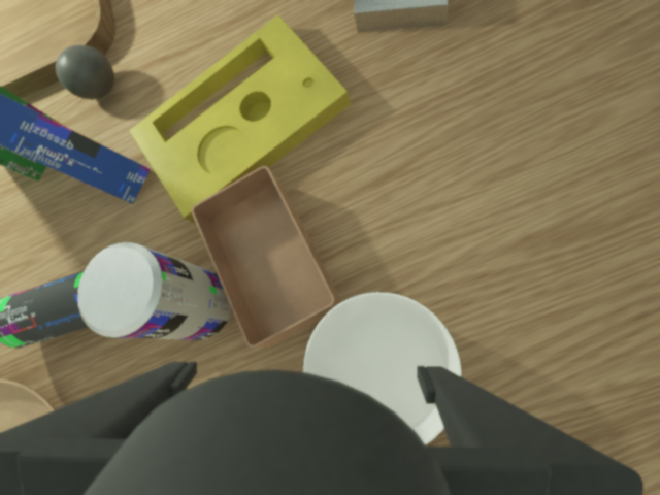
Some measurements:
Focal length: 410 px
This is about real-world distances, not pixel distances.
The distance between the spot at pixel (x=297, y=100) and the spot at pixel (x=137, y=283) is 0.23 m.
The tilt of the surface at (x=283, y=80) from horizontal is 0 deg.
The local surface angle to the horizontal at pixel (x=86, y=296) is 0 deg.
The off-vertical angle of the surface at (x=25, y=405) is 75 deg.
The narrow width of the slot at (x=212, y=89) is 0.03 m.
